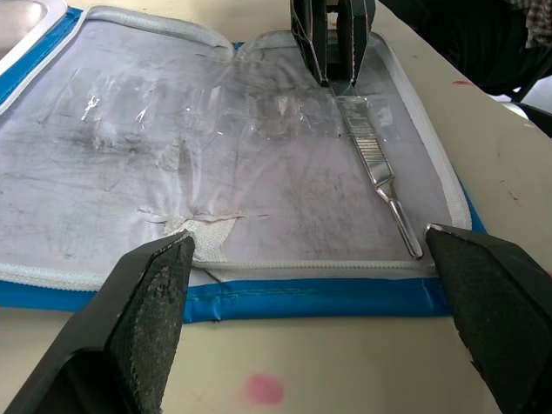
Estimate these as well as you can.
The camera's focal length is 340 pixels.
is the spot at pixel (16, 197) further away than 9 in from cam no
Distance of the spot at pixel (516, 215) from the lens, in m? 0.114 m.
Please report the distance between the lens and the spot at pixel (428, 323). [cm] The spot at pixel (428, 323) sits about 8.8 cm away.
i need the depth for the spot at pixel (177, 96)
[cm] Depth: 14.7 cm.
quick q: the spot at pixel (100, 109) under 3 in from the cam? no
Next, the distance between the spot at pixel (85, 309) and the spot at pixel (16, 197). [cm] I'd say 6.8 cm.
